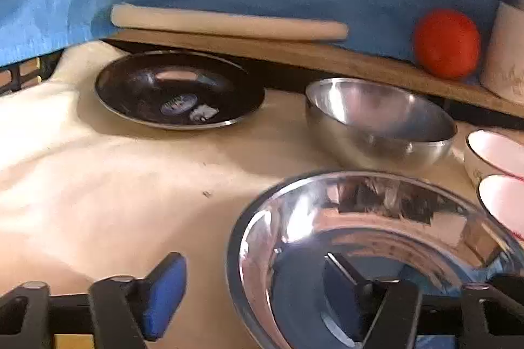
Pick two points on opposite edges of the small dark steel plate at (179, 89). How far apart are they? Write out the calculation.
Real size: about 15.9 cm
Edges: (94, 85), (265, 95)
Apparent size = sqrt((265 - 94)^2 + (95 - 85)^2) = 171 px
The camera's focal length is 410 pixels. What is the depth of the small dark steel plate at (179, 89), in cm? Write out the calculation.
Depth = focal length * real size / apparent size = 410 * 15.9 / 171 = 38.1 cm
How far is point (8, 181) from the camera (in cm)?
22.7
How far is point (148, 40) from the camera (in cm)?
38.2
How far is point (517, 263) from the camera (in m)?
0.167
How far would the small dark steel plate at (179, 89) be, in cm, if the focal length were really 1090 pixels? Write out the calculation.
Depth = focal length * real size / apparent size = 1090 * 15.9 / 171 = 101.4 cm
